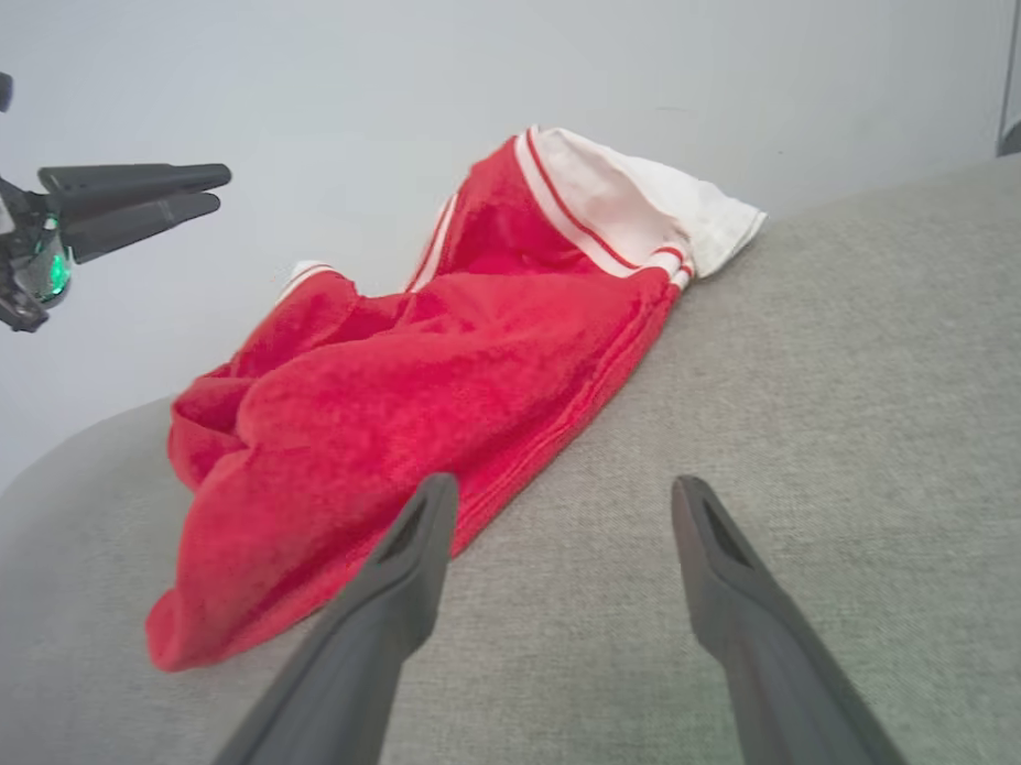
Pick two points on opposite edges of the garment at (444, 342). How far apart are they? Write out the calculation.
True size ~ 30.7 cm
Edges: (147, 642), (630, 155)
Size in the image = sqrt((630 - 147)**2 + (642 - 155)**2) = 686 px
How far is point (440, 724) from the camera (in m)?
0.167
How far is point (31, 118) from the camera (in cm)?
49.0
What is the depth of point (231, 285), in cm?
61.4
